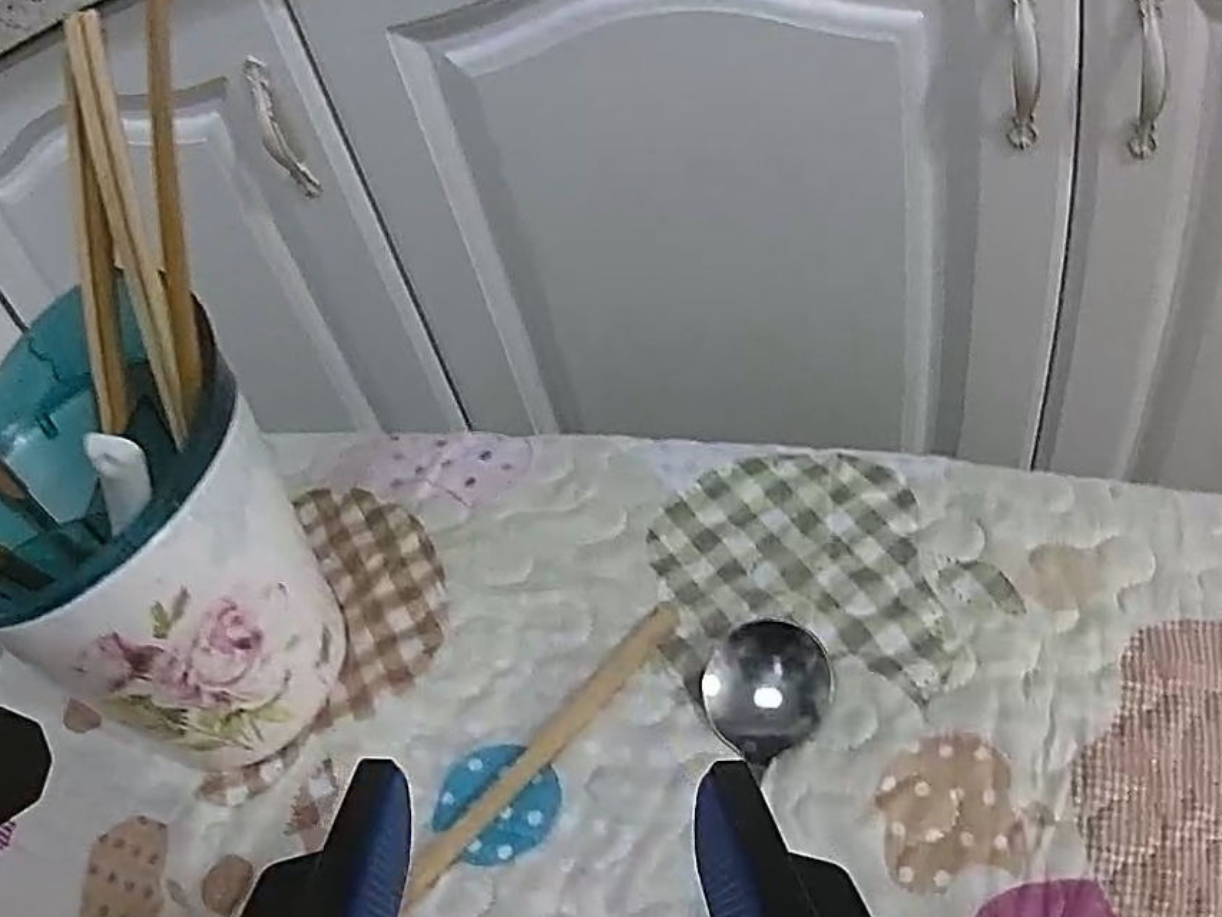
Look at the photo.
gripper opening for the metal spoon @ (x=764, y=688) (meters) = 0.041
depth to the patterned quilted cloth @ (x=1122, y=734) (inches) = 8.7
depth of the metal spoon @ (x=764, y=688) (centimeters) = 24.9
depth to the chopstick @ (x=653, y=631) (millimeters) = 288
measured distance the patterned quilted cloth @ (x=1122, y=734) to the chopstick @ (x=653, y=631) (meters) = 0.157
